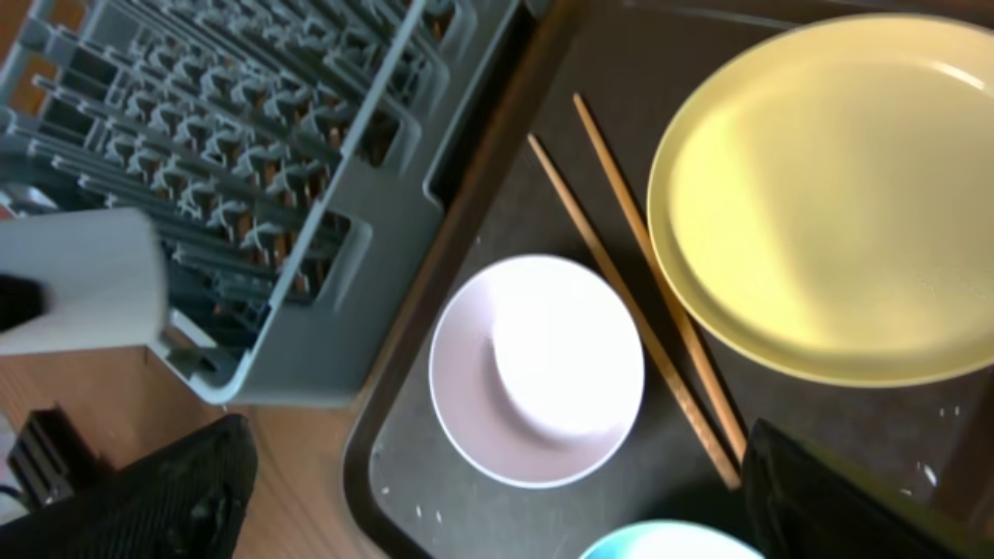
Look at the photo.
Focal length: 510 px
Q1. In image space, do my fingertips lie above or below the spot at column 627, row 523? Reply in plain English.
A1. The fingertips appear above the spot at column 627, row 523 in the image.

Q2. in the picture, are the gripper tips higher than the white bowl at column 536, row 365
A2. No.

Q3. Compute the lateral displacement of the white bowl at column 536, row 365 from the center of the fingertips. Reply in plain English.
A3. The lateral offset of the white bowl at column 536, row 365 from the gripper fingertips is 2.6 cm right.

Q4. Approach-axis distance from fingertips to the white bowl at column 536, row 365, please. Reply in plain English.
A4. The gripper's remaining advance to be level with the white bowl at column 536, row 365 is 18.9 cm.

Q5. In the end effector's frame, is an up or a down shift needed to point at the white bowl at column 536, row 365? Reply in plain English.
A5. To aim directly at the white bowl at column 536, row 365, the end effector must shift, in its own frame, down.

